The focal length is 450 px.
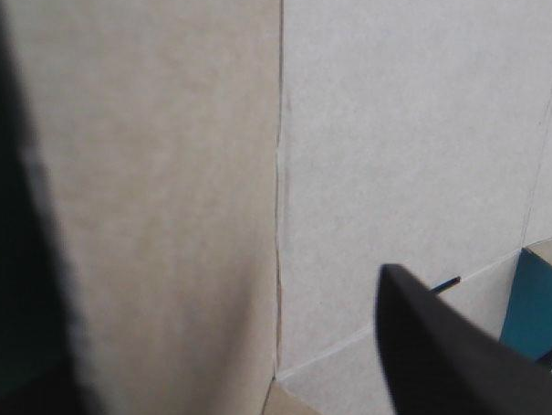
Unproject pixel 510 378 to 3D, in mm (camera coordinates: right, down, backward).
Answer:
(35, 25, -69)

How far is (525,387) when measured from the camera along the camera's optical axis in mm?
67

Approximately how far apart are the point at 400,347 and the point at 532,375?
3.3cm

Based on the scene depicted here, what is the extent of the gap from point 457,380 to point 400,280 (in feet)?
0.117

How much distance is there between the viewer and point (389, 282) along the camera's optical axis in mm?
107

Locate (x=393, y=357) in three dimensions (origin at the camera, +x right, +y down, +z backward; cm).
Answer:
(2.7, 3.4, -10.6)

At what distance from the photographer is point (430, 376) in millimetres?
85

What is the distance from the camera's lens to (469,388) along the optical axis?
68 mm

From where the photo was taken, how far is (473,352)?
7.8 centimetres

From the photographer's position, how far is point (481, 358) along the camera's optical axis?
76 mm

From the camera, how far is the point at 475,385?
68mm

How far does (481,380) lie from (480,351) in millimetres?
10

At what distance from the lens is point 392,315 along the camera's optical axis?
0.105 m

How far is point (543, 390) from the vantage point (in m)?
0.065

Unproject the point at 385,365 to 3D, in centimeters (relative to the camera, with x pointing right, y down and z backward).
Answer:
(2.7, 3.9, -11.4)
